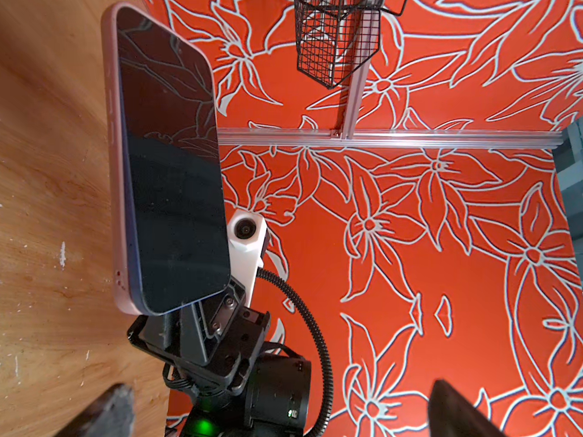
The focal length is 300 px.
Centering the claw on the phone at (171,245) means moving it 0.053 metres to the left and 0.007 metres up.
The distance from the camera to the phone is 0.160 metres.
